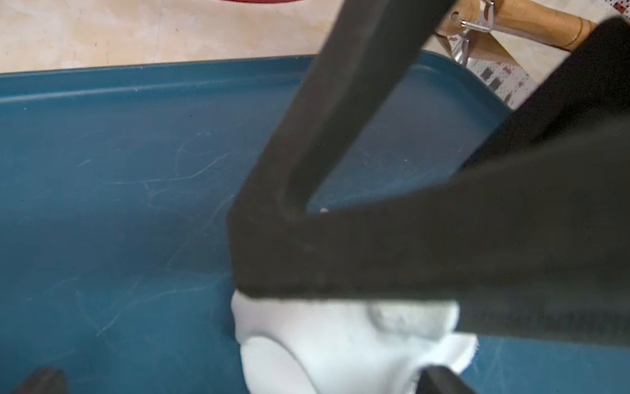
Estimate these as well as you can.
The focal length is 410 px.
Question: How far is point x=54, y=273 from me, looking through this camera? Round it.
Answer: 0.14 m

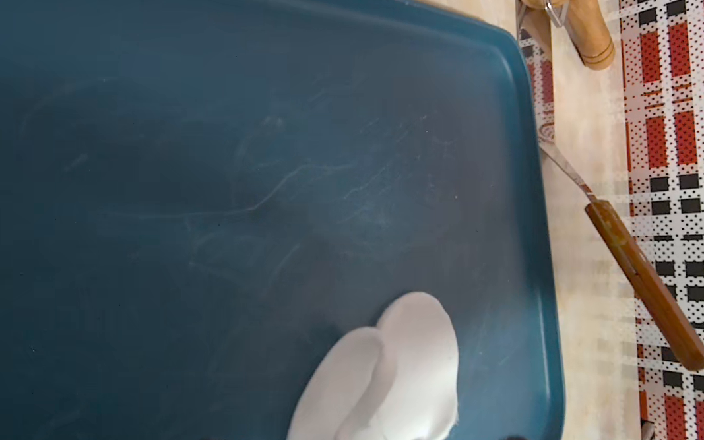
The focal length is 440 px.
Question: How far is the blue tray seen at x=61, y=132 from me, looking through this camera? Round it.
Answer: 0.10 m

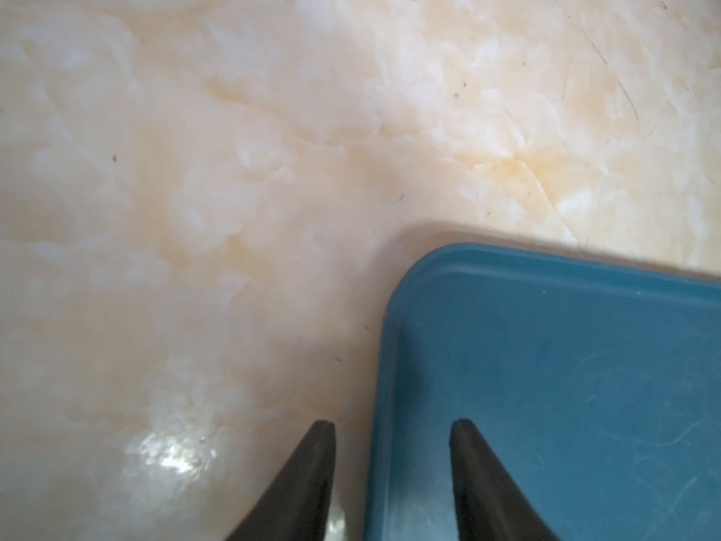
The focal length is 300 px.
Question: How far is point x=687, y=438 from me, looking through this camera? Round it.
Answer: 0.13 m

